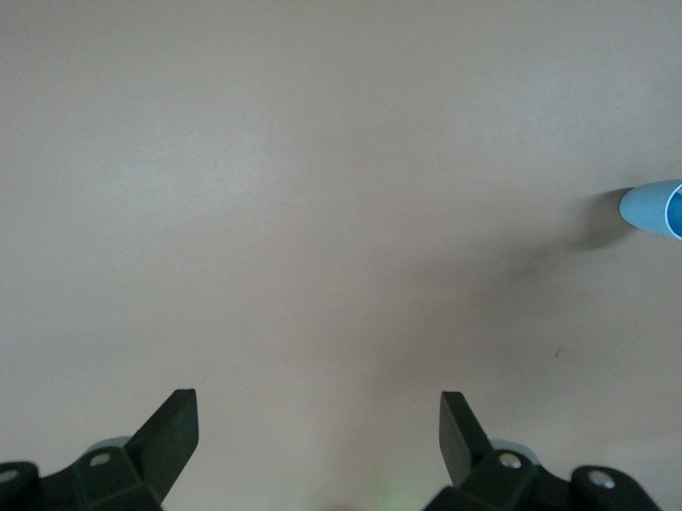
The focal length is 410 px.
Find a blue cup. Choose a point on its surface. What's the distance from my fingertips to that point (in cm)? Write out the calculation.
Where the fingertips would meet: pixel (318, 416), depth ≈ 16.4 cm
Blue cup: pixel (652, 207), depth ≈ 51.9 cm
Ahead = object depth − fingertip depth = 51.9 − 16.4 = 35.5 cm
Right of the fingertips ≈ 40.2 cm
Down from the fingertips ≈ -13.0 cm
Distance = √(ahead² + right² + down²) = √(35.5² + 40.2² + (-13.0)²) = 55.2 cm
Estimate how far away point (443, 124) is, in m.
0.577
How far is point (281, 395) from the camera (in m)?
0.653
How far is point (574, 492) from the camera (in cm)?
9.7
